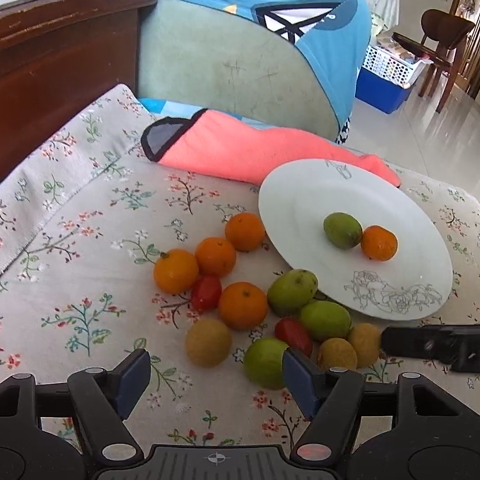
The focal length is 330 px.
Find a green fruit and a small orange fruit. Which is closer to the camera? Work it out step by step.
Green fruit: pixel (262, 356), depth ≈ 18.9 cm
Small orange fruit: pixel (176, 271), depth ≈ 22.0 cm
Comparison: 18.9 < 22.0
Closer to the camera: green fruit
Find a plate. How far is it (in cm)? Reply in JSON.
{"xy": [407, 287], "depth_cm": 25.9}
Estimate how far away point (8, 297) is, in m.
0.21
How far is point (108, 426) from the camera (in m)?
0.07
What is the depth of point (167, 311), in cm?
22.4
